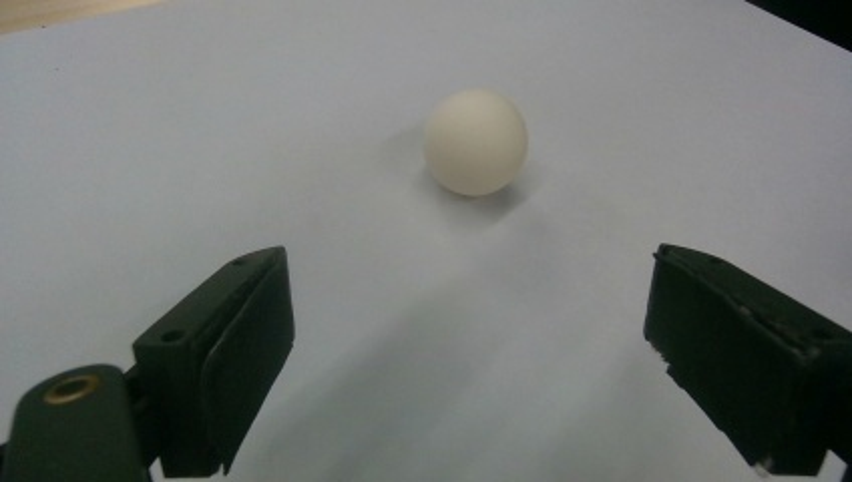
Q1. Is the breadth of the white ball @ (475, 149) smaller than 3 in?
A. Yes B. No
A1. A

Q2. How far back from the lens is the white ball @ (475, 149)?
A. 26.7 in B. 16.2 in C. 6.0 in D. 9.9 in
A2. C

